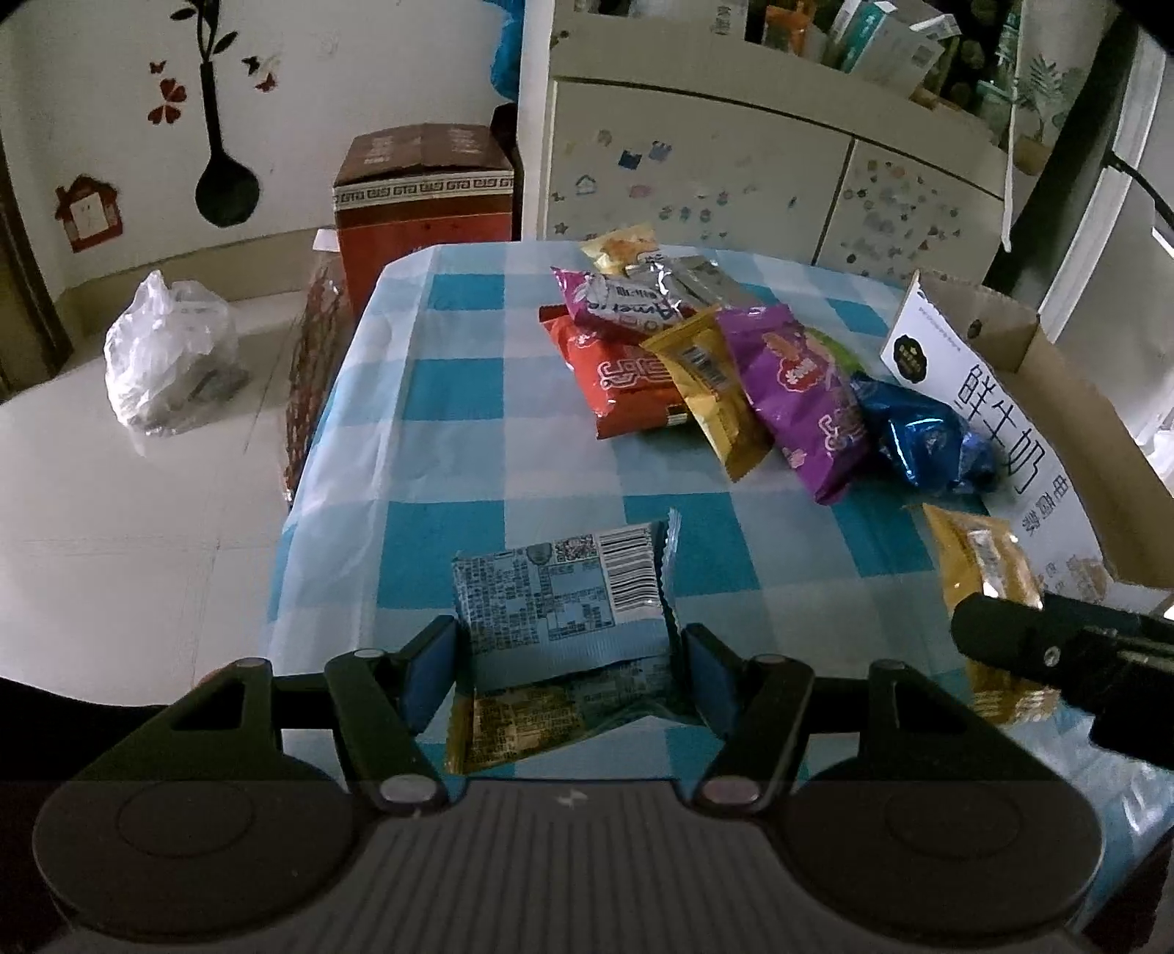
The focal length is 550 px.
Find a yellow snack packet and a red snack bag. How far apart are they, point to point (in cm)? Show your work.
Yellow snack packet: at (695, 352), depth ≈ 26.3 cm
Red snack bag: at (629, 392), depth ≈ 26.3 cm
Gap in the image plane ≈ 4.0 cm
Depth gap = 26.3 - 26.3 = 0.0 cm
Straight-line distance = sqrt(gap in the image plane^2 + depth gap^2) = sqrt(4.0^2 + 0.0^2) = 4.0 cm
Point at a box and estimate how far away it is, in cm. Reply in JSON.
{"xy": [434, 183], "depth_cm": 51.4}
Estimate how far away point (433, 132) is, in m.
0.607
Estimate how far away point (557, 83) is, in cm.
31.5
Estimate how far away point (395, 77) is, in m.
0.610
